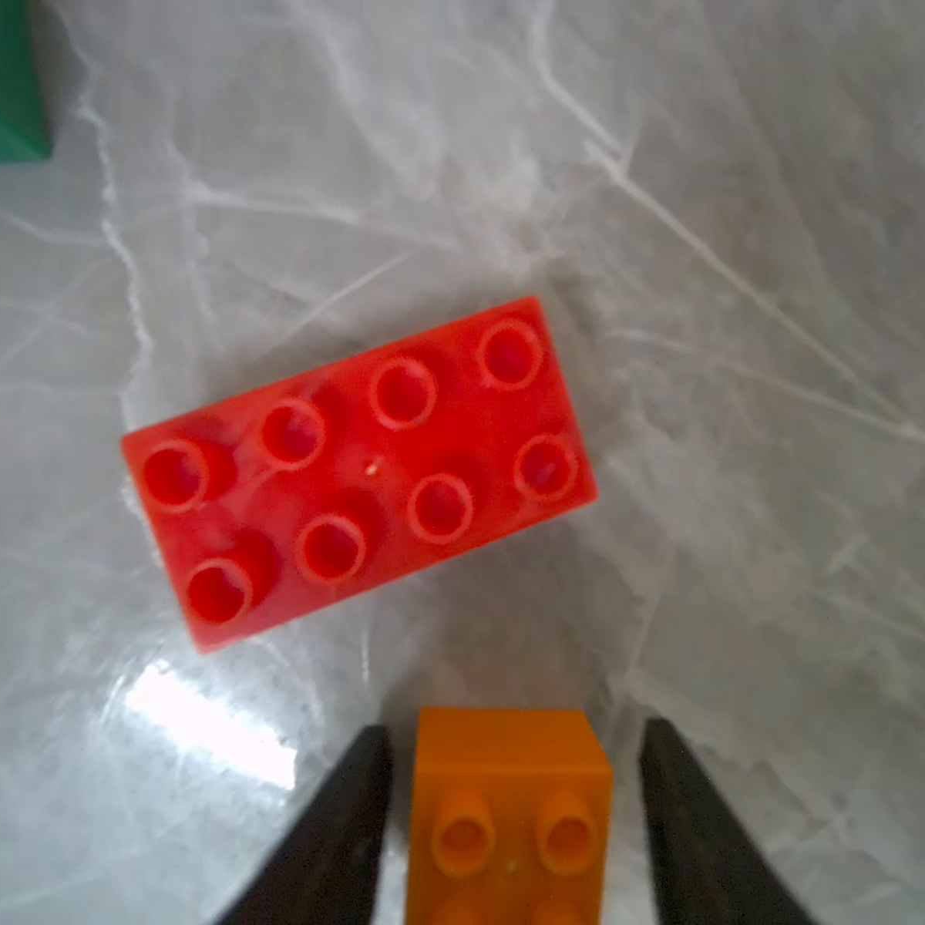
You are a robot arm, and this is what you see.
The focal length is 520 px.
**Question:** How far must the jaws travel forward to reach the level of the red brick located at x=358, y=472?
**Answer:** 0.5 cm.

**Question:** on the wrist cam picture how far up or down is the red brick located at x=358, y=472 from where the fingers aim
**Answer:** 5.2 cm up.

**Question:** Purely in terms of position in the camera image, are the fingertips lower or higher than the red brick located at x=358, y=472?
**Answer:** Lower.

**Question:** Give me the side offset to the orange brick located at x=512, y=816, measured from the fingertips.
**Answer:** 0.1 cm right.

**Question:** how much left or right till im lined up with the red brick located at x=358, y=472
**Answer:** 2.2 cm left.

